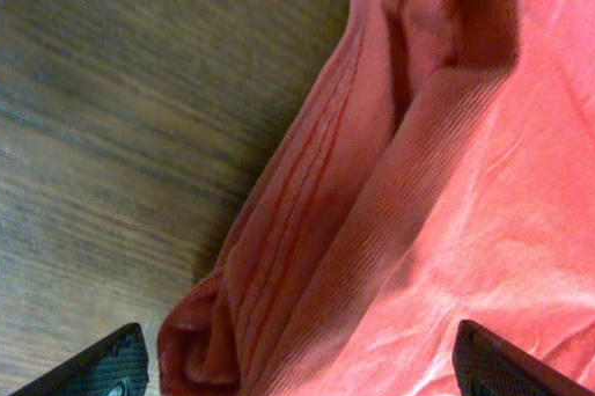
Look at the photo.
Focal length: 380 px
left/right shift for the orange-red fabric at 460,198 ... Right 0.05 m
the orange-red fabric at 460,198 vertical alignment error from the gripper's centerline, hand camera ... Up 0.02 m
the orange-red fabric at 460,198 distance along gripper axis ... 0.05 m
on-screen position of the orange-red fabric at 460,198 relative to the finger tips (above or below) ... Above
